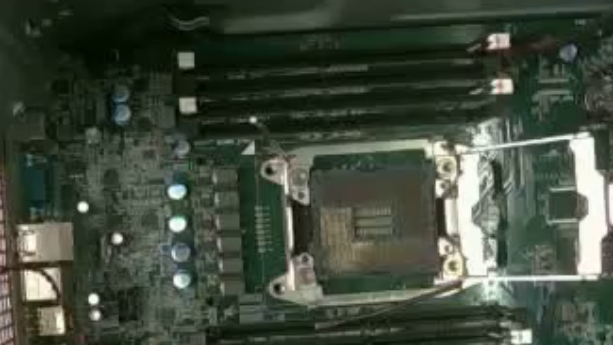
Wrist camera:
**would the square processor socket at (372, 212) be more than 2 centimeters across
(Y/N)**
Y.

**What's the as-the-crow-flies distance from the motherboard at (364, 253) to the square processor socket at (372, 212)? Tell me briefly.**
Roughly 2.0 centimeters.

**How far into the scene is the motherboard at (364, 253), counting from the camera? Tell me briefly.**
It's roughly 35.2 centimeters from the lens.

